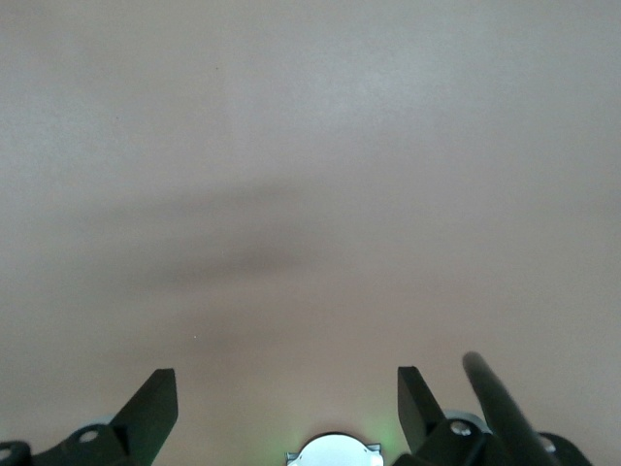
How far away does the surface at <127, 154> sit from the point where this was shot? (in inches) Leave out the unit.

23.0

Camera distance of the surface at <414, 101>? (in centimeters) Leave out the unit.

56.3

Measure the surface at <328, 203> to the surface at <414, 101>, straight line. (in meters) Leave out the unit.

0.202

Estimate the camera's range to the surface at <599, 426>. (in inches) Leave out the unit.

28.3

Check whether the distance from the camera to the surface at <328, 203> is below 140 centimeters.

yes

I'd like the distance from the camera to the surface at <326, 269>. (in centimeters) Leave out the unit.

63.3

